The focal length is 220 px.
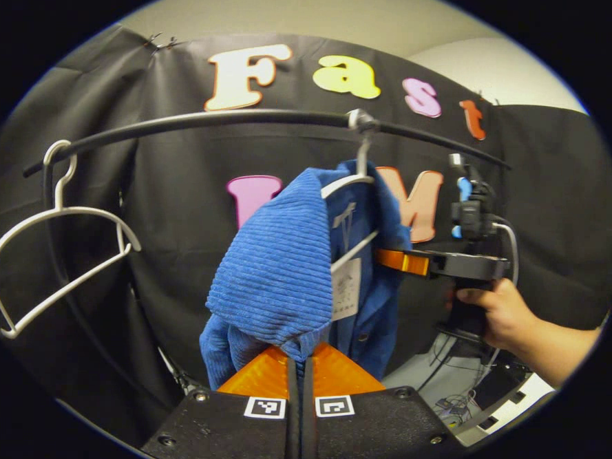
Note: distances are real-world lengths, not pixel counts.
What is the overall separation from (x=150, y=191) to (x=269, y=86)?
0.48m

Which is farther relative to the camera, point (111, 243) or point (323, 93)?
point (323, 93)

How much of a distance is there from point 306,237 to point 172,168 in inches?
21.60

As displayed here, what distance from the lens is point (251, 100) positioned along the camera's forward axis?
511 mm

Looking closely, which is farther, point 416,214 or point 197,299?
point 416,214

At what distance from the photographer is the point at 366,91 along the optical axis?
23.00 inches

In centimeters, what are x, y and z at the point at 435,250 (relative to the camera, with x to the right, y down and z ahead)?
(48.5, 8.1, 72.1)

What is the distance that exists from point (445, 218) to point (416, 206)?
142 millimetres

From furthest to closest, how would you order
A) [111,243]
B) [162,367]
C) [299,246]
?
1. [162,367]
2. [111,243]
3. [299,246]

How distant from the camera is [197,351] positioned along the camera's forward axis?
59.6 cm

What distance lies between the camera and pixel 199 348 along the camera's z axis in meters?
0.60

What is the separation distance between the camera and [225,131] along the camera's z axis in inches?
20.21

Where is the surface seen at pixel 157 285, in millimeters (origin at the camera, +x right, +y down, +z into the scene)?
(-439, 183, 528)

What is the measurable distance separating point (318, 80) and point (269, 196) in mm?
456

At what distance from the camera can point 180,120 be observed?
0.16 meters

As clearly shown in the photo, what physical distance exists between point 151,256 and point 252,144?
0.45 metres

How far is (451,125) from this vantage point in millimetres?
691

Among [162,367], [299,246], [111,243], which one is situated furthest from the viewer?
[162,367]

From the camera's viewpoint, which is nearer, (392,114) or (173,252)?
(173,252)

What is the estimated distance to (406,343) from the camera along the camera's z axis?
792mm

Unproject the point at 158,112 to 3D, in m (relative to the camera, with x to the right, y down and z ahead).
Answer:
(-0.417, -0.394, 0.443)

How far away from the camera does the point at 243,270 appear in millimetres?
111

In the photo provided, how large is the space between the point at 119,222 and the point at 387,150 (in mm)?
727
